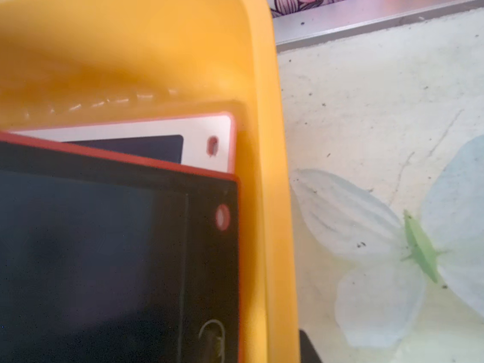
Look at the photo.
Is the white-framed tablet near (x=193, y=140) left or right of the gripper, and by how much (mm)? left 34
Report the distance the white-framed tablet near (x=193, y=140) lies ahead of the fingertips along the gripper's heading. I need it in mm. 88
